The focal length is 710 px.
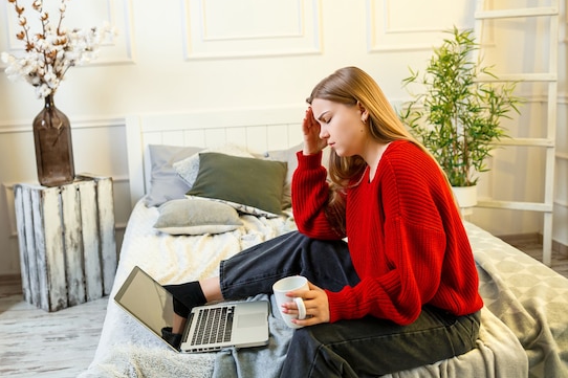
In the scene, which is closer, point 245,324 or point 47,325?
point 245,324

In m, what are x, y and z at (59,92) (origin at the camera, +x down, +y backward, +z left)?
(-0.50, -3.70, 1.17)

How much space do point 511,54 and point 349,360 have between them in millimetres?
2808

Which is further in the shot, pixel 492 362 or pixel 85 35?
pixel 85 35

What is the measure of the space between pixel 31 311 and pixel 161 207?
2.81ft

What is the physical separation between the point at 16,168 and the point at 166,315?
2043 mm

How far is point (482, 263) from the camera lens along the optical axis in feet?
7.65

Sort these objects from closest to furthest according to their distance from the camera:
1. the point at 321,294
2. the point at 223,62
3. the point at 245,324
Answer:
the point at 321,294
the point at 245,324
the point at 223,62

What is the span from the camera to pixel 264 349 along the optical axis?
6.11 feet

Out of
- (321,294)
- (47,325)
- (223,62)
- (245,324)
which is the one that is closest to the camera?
(321,294)

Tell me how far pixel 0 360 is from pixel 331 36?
2295mm

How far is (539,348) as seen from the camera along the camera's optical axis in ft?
6.53

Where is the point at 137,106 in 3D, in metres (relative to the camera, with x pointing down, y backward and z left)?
(-0.44, -3.79, 0.78)

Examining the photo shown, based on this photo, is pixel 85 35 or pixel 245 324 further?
pixel 85 35

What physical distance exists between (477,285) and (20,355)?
195 cm

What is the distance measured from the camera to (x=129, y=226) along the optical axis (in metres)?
3.33

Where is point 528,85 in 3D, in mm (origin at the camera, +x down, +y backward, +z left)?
(-584, -4037, -1377)

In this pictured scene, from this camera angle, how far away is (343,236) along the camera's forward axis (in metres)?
2.24

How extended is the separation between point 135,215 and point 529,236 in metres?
2.29

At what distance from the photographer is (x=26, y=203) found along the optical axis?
3.37m

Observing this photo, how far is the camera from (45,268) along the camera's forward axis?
3357 millimetres

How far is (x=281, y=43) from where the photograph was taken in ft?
12.6

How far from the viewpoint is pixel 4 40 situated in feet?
11.9
